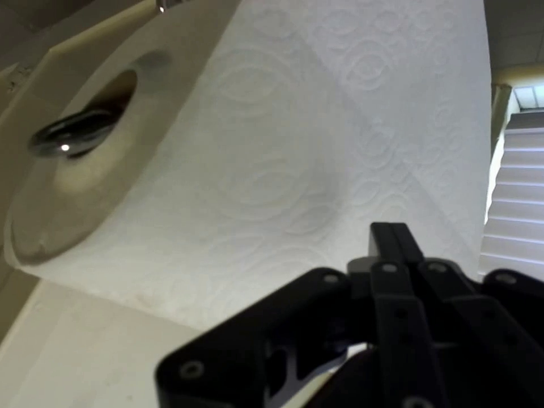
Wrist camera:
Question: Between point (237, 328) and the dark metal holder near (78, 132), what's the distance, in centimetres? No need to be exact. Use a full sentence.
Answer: The distance separating point (237, 328) and the dark metal holder near (78, 132) is roughly 10 cm.

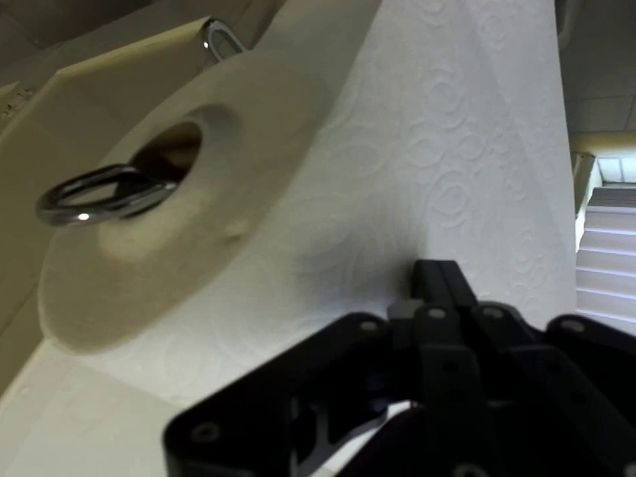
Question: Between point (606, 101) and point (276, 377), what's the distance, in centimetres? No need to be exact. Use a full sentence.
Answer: The distance separating point (606, 101) and point (276, 377) is roughly 55 cm.

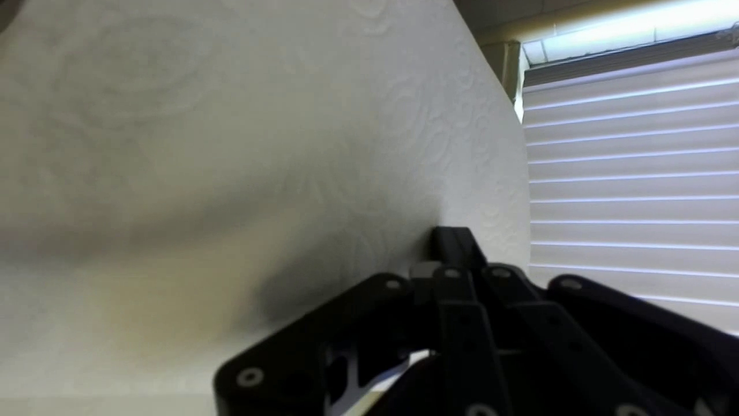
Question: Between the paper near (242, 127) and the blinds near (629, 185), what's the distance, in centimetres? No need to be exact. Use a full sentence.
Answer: The distance separating the paper near (242, 127) and the blinds near (629, 185) is roughly 37 cm.

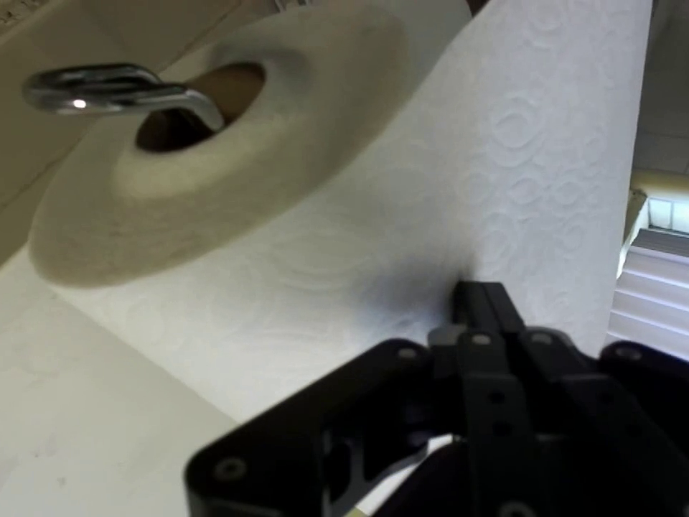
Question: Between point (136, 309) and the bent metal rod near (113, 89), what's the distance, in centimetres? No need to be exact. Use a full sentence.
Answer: The distance separating point (136, 309) and the bent metal rod near (113, 89) is roughly 5 cm.

